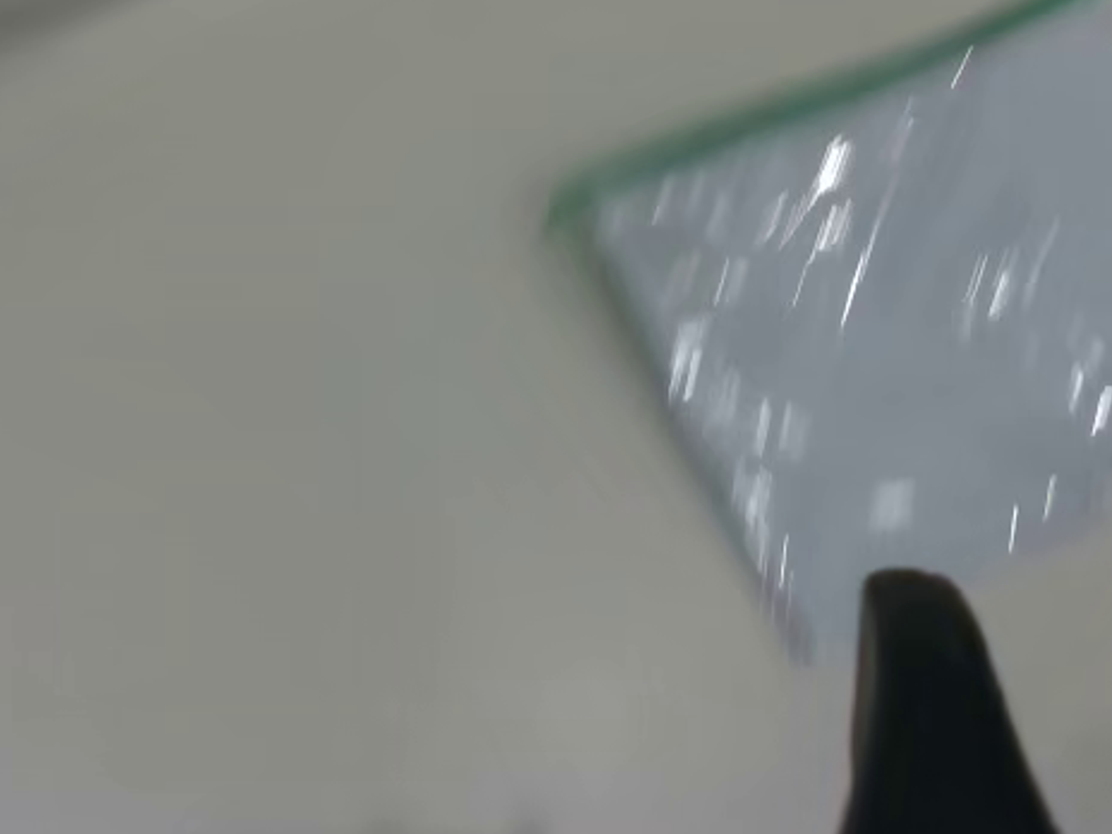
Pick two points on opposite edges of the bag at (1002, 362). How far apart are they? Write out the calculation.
True size ≈ 23.8 cm
Opposite edges: (847, 70), (1090, 527)
Apparent size = √((1090 − 847)² + (527 − 70)²) = 518 px
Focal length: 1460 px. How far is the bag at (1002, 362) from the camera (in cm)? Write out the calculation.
Depth = focal length × true size / apparent size = 1460 × 23.8 / 518 = 67.1 cm
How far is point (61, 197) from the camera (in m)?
0.627
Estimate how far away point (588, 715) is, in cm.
58.6
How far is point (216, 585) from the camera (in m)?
0.584
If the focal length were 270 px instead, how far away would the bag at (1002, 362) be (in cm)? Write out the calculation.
Depth = focal length × true size / apparent size = 270 × 23.8 / 518 = 12.4 cm
